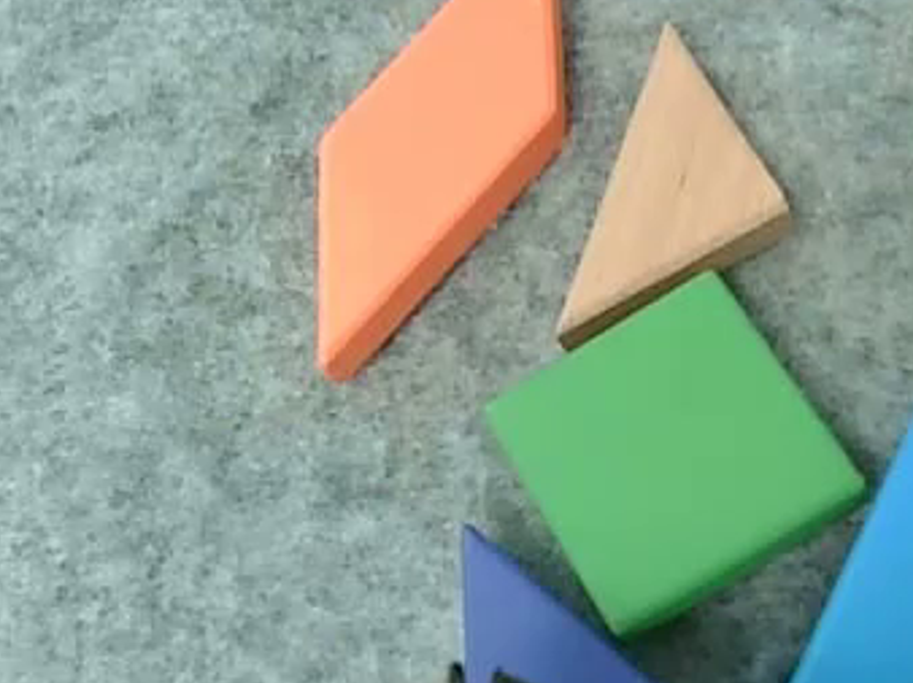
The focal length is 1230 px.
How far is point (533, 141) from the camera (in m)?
0.166
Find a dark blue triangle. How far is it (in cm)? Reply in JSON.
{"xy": [552, 646], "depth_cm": 14.4}
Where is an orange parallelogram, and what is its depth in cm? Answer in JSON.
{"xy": [438, 139], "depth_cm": 17.2}
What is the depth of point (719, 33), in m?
0.173
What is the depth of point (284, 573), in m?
0.164
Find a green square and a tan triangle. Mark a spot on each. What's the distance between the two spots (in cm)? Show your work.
Green square: pixel (668, 452), depth ≈ 14.9 cm
Tan triangle: pixel (668, 195), depth ≈ 16.2 cm
Offset in the image plane ≈ 3.4 cm
Depth offset = 16.2 - 14.9 = 1.3 cm
Total distance = √(offset in the image plane² + depth offset²) = √(3.4² + 1.3²) = 3.6 cm
